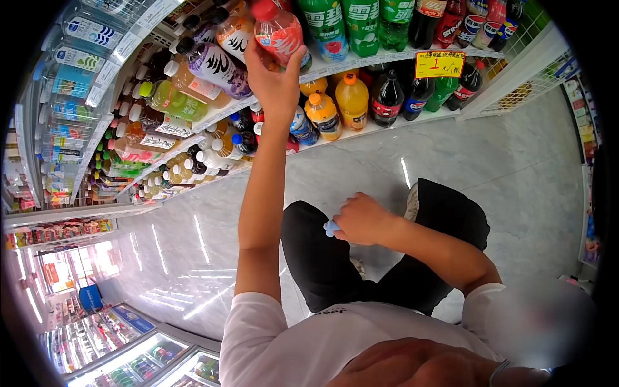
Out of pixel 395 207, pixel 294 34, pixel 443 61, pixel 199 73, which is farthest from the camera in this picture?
pixel 395 207

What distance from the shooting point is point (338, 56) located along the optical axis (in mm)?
308

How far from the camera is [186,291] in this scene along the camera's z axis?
1.169m

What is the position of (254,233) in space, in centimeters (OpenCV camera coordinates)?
(-8.6, 6.5, 33.0)

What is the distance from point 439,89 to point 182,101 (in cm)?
70.7

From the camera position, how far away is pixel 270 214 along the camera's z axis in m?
0.335

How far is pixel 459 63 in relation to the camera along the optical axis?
273 mm

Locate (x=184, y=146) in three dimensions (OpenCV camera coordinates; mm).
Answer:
(-370, -153, 519)

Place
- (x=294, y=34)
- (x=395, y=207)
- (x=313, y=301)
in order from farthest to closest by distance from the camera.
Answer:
(x=395, y=207), (x=313, y=301), (x=294, y=34)

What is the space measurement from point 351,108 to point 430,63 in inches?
10.55

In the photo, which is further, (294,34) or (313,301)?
(313,301)

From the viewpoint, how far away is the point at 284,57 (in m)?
0.244

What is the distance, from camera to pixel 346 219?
36.6 centimetres

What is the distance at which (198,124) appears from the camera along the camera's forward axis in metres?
0.433

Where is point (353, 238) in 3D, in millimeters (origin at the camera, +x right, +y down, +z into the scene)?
(90, 78, 347)

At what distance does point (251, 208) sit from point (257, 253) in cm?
7.7

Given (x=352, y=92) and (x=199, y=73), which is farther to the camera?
(x=352, y=92)

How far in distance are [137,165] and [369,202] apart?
743mm

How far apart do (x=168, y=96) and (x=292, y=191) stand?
664 mm

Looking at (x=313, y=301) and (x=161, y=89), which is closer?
(x=161, y=89)

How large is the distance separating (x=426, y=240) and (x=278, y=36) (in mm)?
365

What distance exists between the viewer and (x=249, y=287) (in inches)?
11.33

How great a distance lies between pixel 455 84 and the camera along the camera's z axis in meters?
0.398
